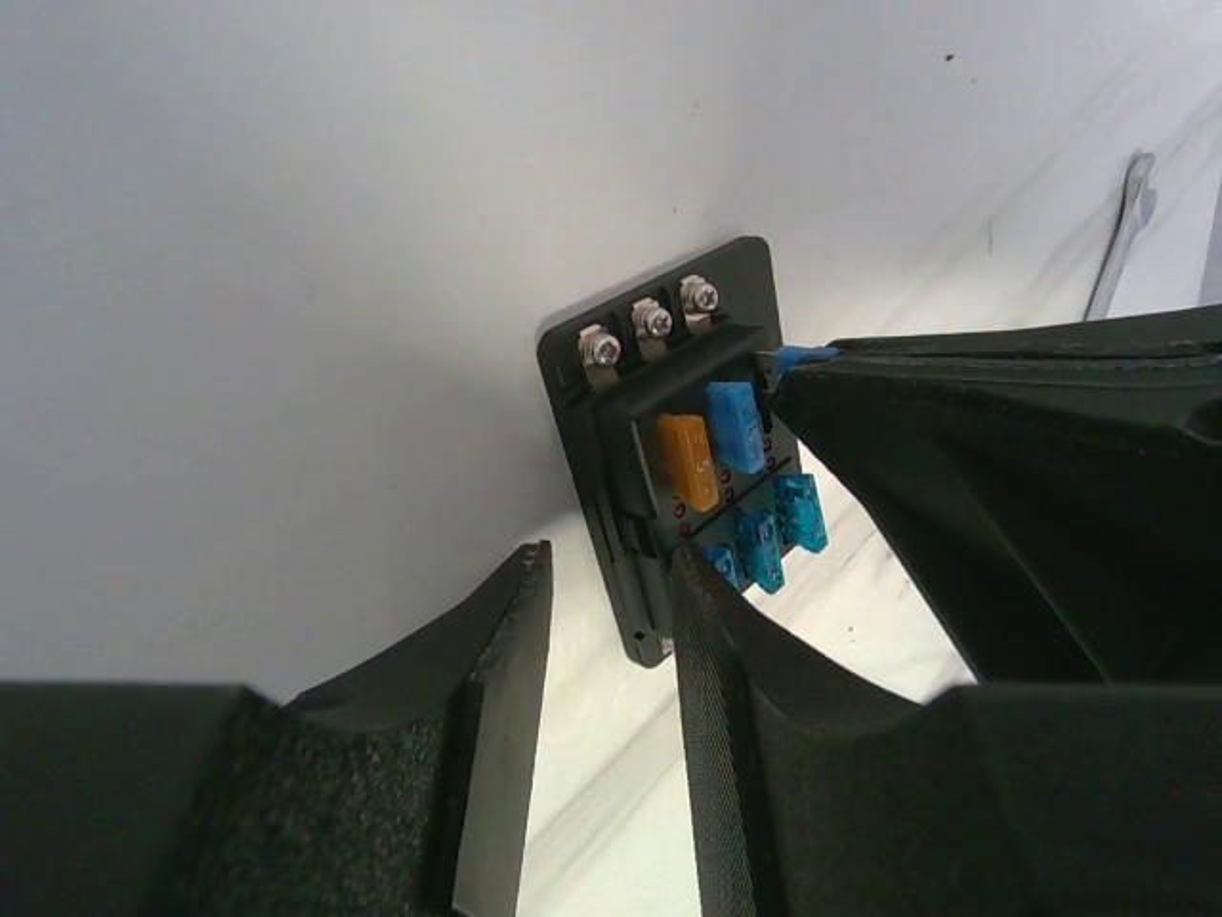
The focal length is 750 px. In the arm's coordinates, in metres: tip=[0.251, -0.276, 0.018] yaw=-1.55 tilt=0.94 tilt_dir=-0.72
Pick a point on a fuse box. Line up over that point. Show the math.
Fuse box: at (659, 377)
Spot straight below the gripper: (548, 539)
Offset right in the image ≈ 0.018 m
Offset up in the image ≈ 0.034 m
Image right, in the arm's axes = (cos(yaw), sin(yaw)) = (cos(-1.55), sin(-1.55)) = (0.021, -1.000)
Image up, in the arm's axes = (-sin(yaw), cos(yaw)) = (1.000, 0.021)
Move = offset right · image right + offset up · image up = 0.018 · (0.021, -1.000) + 0.034 · (1.000, 0.021) = (0.034, -0.017) m
Target = tip + move = (0.251, -0.276) + (0.034, -0.017) = (0.285, -0.293) m
Length of the move = √(0.034² + (-0.017)²) = 0.038 m
Already lined up (within 0.02 m)? 0.038 ≥ 0.02, so no
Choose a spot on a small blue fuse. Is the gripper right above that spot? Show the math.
Small blue fuse: at (757, 533)
Spot straight below the gripper: (548, 539)
Offset right in the image ≈ 0.039 m
Offset up in the image ≈ -0.002 m
Image right, in the arm's axes = (cos(yaw), sin(yaw)) = (cos(-1.55), sin(-1.55)) = (0.021, -1.000)
Image up, in the arm's axes = (-sin(yaw), cos(yaw)) = (1.000, 0.021)
Move = offset right · image right + offset up · image up = 0.039 · (0.021, -1.000) + (-0.002) · (1.000, 0.021) = (-0.001, -0.039) m
Target = tip + move = (0.251, -0.276) + (-0.001, -0.039) = (0.250, -0.315) m
Length of the move = √((-0.001)² + (-0.039)²) = 0.039 m
Lined up (within 0.02 m)? 0.039 ≥ 0.02, so no
